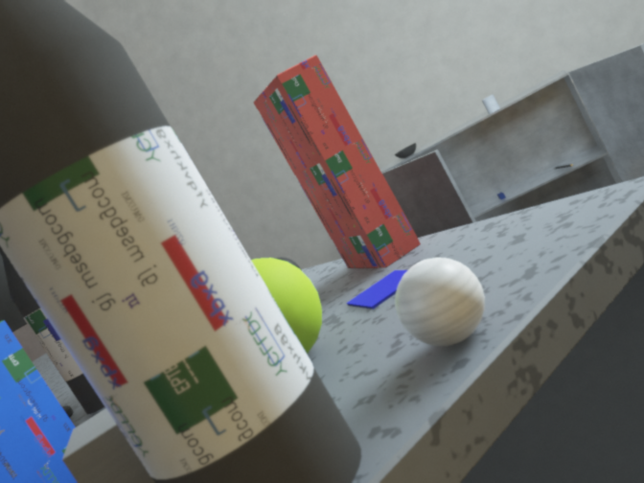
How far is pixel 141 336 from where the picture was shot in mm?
207

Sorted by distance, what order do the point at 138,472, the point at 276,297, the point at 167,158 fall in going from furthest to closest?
the point at 276,297 → the point at 138,472 → the point at 167,158

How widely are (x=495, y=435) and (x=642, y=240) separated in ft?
0.517

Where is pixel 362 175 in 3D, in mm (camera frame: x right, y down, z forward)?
(34, -55, 521)

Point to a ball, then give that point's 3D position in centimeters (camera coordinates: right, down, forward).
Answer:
(440, 302), at (5.4, 2.8, 28.3)

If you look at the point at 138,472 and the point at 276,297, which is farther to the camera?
the point at 276,297

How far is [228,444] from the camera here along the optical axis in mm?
214

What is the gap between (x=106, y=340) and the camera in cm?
20.9

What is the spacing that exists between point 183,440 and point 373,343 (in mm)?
172

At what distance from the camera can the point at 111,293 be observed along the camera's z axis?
0.205 m

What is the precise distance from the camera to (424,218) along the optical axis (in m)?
2.277

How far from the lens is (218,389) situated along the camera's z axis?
21.3 cm

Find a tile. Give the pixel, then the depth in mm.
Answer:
(379, 291), 457 mm

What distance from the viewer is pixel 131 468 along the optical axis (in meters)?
0.285

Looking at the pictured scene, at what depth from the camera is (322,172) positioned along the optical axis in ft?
1.732

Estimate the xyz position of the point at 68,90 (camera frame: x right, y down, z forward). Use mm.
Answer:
(-83, -49, 202)

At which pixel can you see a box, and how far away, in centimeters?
[335,167], 51.3 centimeters

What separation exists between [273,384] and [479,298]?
11.6cm

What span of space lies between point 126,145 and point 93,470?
0.157 meters
